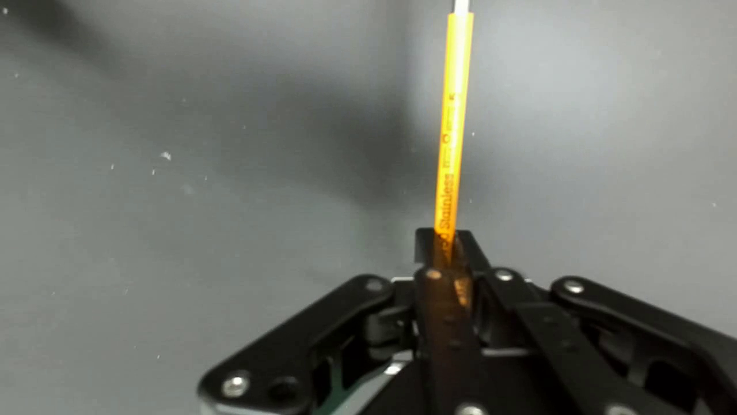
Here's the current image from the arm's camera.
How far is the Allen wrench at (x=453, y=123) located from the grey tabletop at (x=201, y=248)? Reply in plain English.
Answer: Straight line: 6.1 inches.
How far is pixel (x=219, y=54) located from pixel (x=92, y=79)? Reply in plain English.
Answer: Straight line: 2.3 inches.
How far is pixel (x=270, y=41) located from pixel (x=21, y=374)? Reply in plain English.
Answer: Straight line: 10.5 inches.
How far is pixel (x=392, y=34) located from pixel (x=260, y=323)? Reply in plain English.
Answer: Straight line: 7.0 inches.
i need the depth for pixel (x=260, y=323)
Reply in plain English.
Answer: Maybe 10.0 inches.
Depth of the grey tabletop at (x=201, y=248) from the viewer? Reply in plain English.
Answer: Roughly 9.0 inches from the viewpoint.
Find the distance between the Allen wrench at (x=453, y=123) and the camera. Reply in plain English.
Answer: Estimated at 5.8 inches.
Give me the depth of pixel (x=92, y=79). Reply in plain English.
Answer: Somewhere near 7.5 inches.
